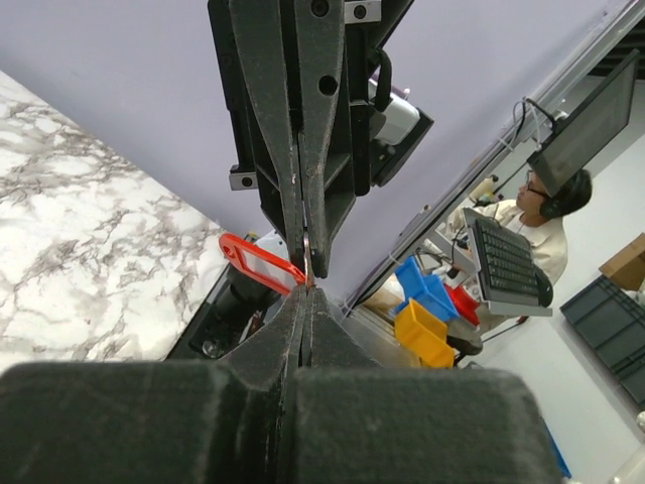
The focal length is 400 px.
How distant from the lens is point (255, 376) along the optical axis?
70mm

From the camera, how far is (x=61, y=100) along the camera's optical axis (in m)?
0.834

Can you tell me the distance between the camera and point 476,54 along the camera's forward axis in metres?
0.748

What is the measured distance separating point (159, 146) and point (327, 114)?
31.89 inches

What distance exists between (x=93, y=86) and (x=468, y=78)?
77.4 centimetres

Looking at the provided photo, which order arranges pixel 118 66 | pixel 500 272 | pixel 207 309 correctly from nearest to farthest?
pixel 207 309 → pixel 500 272 → pixel 118 66

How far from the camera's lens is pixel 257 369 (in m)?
0.075

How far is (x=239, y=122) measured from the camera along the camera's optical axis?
0.670 feet

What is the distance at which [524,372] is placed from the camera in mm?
2584

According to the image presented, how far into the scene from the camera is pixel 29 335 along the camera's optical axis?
44.7 cm

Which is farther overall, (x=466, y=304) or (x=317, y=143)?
(x=466, y=304)

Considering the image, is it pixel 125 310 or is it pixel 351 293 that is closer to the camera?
pixel 125 310

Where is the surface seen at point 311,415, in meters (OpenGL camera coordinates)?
(-0.001, -0.013, -0.031)

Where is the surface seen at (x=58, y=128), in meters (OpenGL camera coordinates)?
(-0.526, 0.234, -0.771)

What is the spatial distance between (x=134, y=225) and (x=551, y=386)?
2.535 metres

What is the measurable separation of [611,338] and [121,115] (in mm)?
2568

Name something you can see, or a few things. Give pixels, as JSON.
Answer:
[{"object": "keyring", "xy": [260, 264]}]

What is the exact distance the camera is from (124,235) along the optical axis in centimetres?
66.9
